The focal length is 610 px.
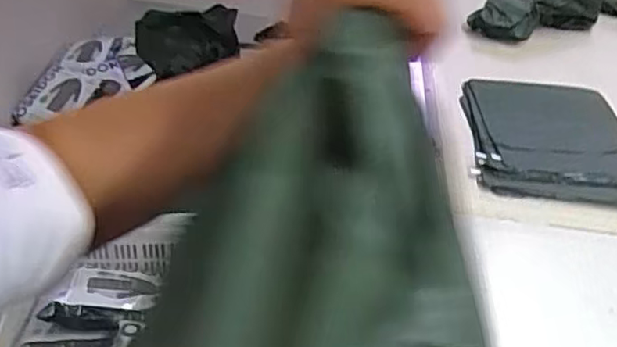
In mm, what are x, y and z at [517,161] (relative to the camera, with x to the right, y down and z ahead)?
(341, -20, 998)

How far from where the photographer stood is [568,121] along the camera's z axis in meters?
1.10

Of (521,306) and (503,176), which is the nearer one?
(521,306)

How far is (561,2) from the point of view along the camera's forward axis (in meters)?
1.43

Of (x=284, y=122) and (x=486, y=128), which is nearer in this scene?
(x=284, y=122)

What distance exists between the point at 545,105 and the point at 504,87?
0.09 m

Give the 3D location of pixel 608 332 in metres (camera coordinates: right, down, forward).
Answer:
(0.376, 0.199, 0.760)

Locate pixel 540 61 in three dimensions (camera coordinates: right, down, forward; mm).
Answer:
(520, -251, 1366)

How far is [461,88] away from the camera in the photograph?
117.0cm

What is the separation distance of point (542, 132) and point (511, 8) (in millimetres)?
445

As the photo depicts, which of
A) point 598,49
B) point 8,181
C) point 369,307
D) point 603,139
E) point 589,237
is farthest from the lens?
point 598,49

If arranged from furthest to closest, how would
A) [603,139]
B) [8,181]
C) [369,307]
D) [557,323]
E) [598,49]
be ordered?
[598,49], [603,139], [557,323], [8,181], [369,307]

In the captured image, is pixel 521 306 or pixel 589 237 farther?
pixel 589 237

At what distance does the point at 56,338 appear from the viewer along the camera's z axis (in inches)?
50.05

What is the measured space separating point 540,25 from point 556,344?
2.896 ft

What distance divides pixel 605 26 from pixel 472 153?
716mm

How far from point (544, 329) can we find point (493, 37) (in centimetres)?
79.8

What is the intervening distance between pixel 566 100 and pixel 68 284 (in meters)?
1.05

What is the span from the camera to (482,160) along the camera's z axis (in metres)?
0.97

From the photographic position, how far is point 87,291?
127.4 centimetres

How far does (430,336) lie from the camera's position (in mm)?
193

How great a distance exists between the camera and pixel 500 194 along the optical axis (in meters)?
0.95

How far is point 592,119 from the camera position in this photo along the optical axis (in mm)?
1108
